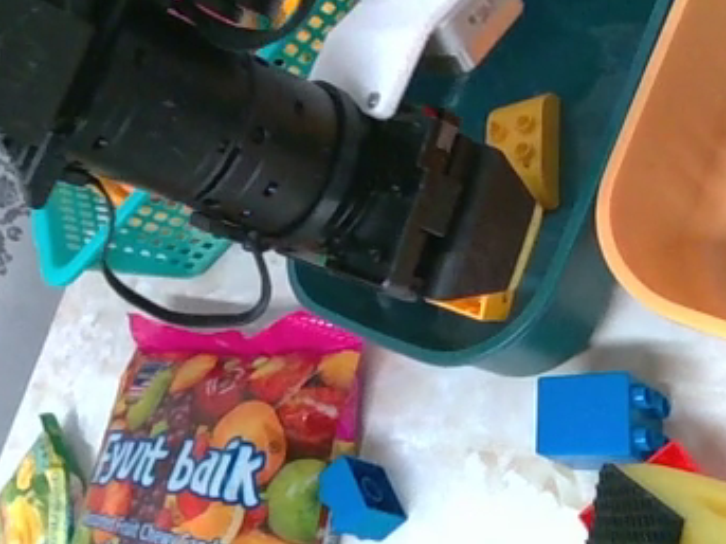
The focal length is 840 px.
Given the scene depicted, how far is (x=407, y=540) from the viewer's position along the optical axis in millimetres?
413

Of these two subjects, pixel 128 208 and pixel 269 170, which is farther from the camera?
pixel 128 208

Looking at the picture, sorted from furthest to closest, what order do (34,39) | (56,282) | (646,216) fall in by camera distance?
(56,282), (646,216), (34,39)

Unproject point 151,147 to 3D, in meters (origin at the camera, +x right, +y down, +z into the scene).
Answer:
(-0.061, -0.036, 0.232)

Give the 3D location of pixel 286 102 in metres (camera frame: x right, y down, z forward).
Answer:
(-0.024, -0.053, 0.256)

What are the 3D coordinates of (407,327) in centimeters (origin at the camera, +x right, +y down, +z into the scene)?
(2.2, 2.8, 44.2)

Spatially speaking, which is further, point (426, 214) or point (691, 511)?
point (426, 214)

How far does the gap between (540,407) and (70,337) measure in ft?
1.51

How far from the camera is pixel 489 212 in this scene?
30.0 cm

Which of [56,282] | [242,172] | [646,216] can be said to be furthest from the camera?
[56,282]

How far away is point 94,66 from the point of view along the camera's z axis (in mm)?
212

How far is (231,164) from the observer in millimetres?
248

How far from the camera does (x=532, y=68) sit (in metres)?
0.46

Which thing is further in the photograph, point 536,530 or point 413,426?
point 413,426

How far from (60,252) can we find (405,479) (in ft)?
0.91

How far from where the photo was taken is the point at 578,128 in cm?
42.8

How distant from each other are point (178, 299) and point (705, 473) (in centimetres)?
37.8

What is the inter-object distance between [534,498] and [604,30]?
0.773 feet

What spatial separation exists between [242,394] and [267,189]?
0.21 m

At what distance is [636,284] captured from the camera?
0.31 meters

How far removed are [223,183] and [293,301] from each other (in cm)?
27.7

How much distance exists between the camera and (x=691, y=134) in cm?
35.0

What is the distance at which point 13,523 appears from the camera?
59.2cm
